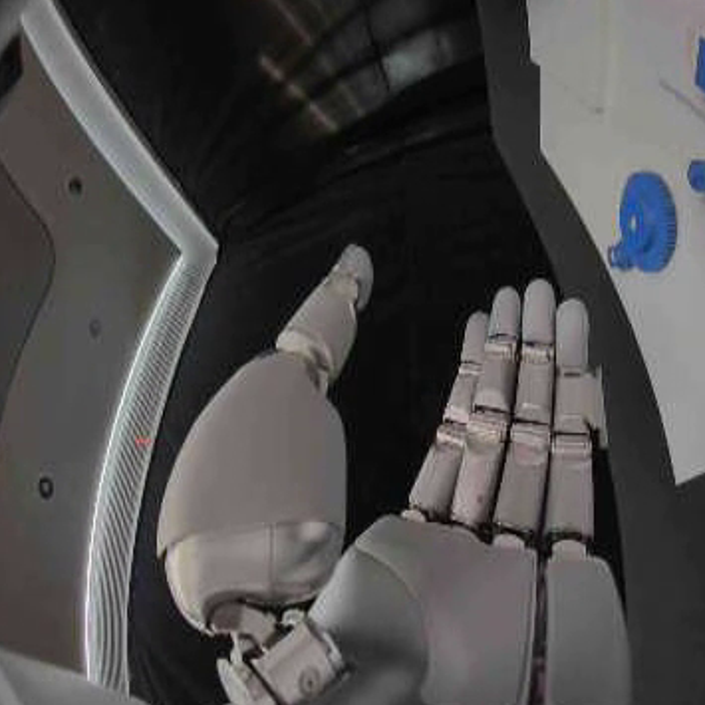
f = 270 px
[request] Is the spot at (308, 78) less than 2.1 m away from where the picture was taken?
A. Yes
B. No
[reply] A
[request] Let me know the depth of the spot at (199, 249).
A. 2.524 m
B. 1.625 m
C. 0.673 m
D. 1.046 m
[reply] B
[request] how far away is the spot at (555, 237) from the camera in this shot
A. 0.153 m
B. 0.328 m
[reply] B
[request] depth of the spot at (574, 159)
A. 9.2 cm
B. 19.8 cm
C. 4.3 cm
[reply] B
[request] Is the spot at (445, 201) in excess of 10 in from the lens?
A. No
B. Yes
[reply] B
